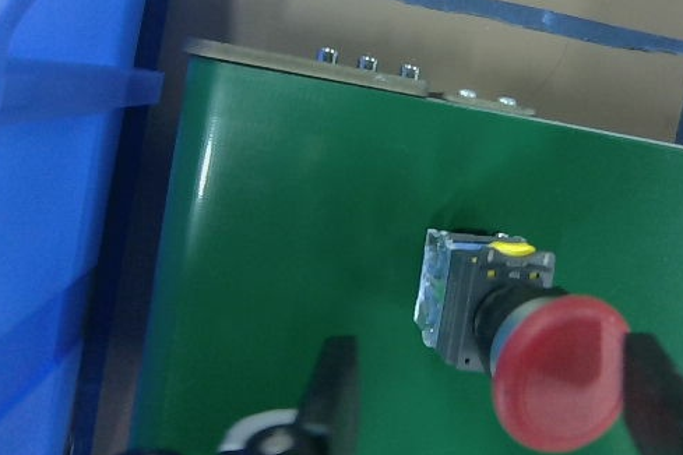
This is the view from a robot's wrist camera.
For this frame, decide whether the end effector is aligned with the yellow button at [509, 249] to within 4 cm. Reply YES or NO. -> YES
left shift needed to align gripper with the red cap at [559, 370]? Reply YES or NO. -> NO
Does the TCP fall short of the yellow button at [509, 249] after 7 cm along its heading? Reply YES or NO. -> NO
